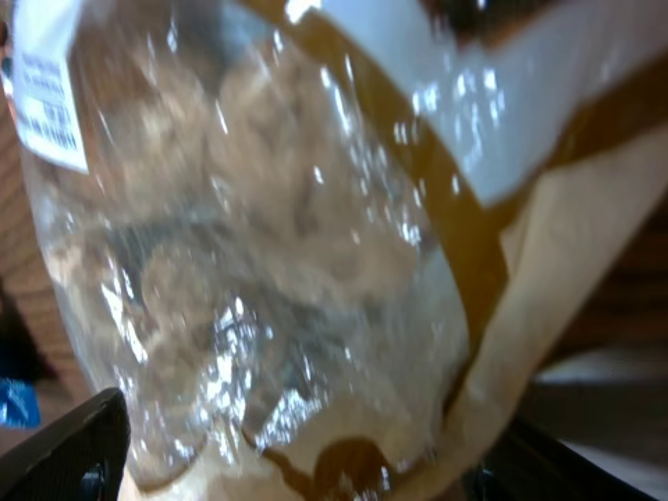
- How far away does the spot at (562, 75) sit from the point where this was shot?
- I'd estimate 0.070 m.
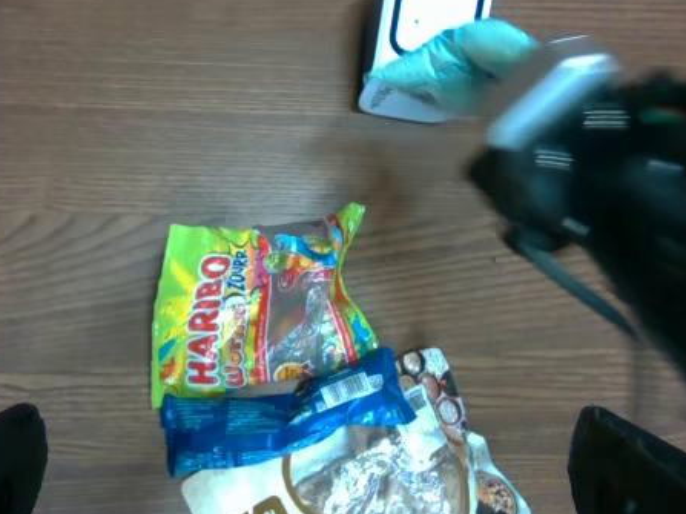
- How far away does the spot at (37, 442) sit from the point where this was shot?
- I'd estimate 0.086 m.
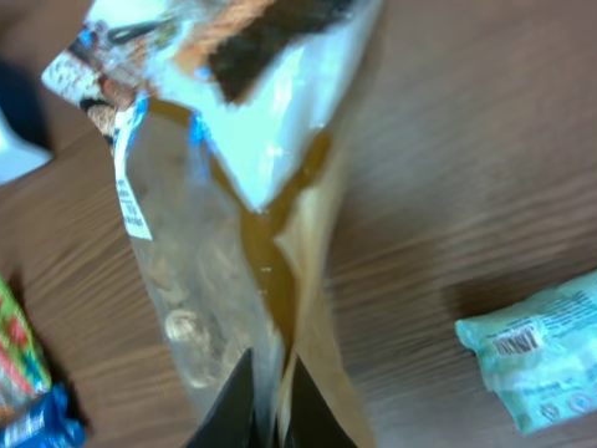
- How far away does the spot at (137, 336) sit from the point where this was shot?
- I'd estimate 0.372 m.
